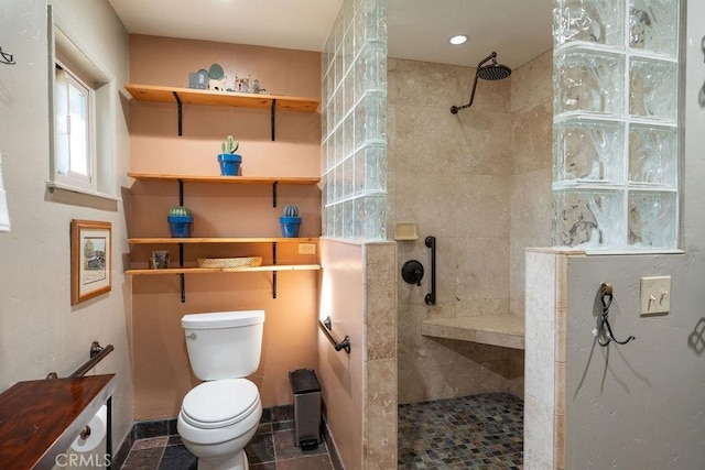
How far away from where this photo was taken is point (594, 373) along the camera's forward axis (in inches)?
38.2

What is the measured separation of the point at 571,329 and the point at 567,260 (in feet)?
0.62

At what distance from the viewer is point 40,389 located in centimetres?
104

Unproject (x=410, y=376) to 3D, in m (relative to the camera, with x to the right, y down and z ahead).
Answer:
(0.42, 1.03, 2.54)

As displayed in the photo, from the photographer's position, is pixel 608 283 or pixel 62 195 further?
pixel 62 195

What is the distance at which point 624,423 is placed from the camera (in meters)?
1.00

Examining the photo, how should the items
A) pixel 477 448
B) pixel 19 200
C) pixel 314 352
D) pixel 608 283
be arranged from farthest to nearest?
pixel 314 352 > pixel 477 448 > pixel 19 200 > pixel 608 283

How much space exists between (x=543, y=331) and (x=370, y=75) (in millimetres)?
1124

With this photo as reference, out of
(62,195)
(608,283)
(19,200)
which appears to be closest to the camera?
(608,283)

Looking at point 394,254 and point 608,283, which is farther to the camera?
point 394,254

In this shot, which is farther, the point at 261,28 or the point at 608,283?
the point at 261,28

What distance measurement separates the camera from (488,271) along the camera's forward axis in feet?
8.74

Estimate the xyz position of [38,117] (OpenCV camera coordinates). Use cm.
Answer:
(-111, -42, 124)

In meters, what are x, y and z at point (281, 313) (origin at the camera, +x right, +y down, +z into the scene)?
(-0.49, 0.54, 2.42)

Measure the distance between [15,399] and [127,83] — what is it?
1.87m

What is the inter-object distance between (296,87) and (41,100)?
4.86 ft

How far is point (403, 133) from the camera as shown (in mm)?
2518

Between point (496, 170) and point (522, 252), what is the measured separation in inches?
25.6

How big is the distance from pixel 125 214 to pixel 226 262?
0.67 m

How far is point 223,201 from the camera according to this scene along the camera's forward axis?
234 centimetres

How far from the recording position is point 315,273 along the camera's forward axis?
97.1 inches

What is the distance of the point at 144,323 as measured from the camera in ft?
7.32

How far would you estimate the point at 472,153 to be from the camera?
2635 mm
